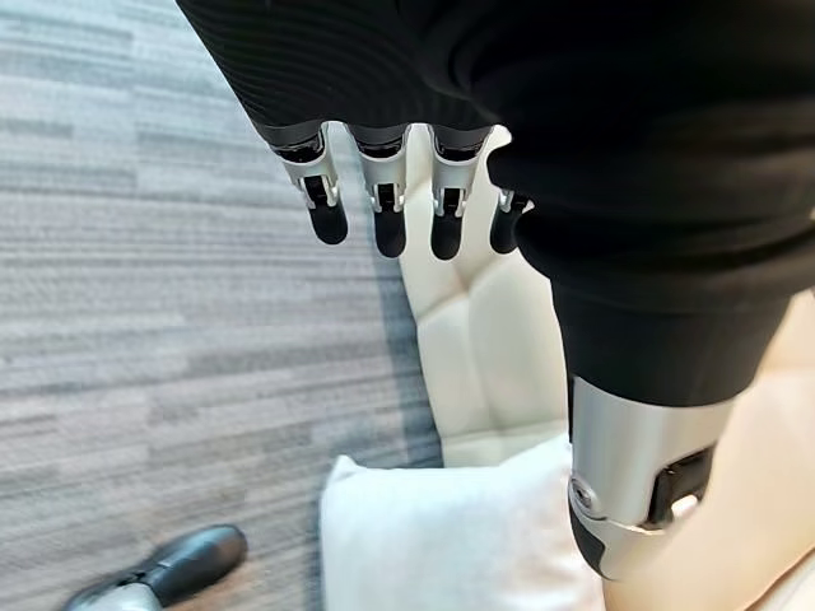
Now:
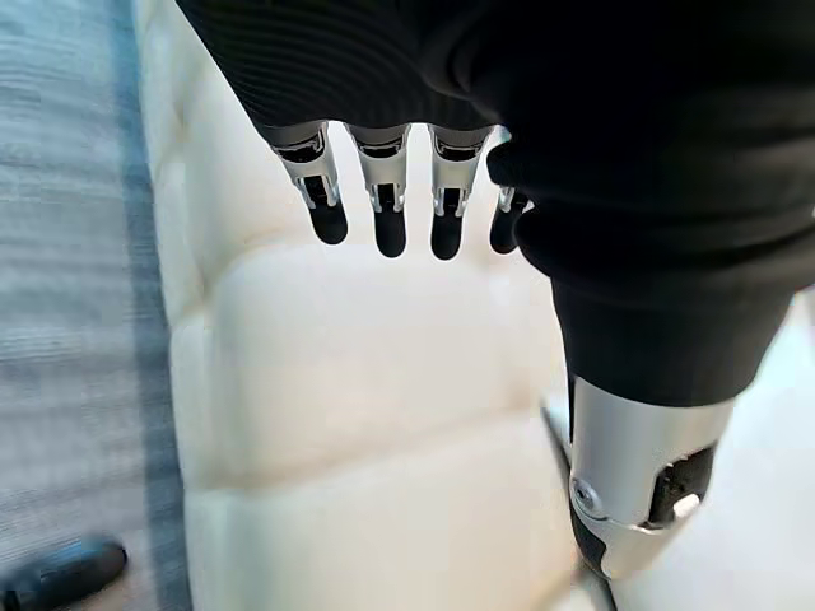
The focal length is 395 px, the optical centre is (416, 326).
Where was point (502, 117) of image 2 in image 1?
on the gripper
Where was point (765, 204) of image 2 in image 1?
on the gripper
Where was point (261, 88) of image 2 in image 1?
on the gripper
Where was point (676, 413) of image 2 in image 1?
on the gripper
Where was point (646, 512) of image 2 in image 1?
on the gripper
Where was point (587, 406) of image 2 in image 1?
on the gripper
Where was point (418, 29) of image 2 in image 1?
on the gripper
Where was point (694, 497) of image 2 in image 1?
on the gripper
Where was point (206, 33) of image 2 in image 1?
on the gripper
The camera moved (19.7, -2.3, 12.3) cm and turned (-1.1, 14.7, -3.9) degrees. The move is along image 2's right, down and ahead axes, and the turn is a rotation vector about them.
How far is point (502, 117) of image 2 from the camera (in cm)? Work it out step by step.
Same point in image 1: it moves with the camera, so can't triangulate
Estimated depth ≈ 5.7 cm
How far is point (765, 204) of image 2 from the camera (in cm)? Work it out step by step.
Same point in image 1: it moves with the camera, so can't triangulate
Estimated depth ≈ 4.4 cm
